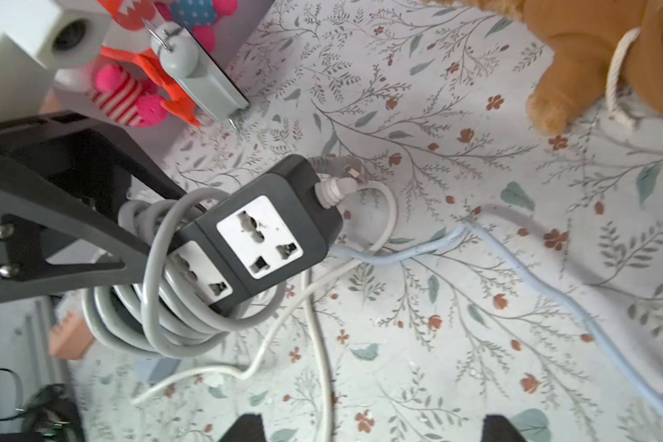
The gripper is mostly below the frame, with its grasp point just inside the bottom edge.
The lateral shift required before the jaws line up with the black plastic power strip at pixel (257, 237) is 6.0 centimeters to the left.
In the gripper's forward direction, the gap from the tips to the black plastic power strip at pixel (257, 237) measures 9.5 centimeters.
